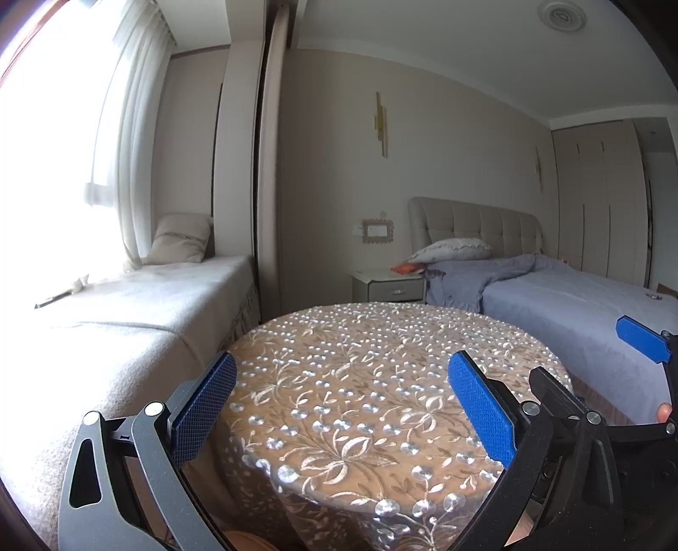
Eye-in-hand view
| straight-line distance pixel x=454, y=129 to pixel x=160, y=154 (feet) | 8.3 |
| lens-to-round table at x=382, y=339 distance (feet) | 2.0 |
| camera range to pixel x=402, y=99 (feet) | 6.2 |
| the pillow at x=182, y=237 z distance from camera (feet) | 4.2 |
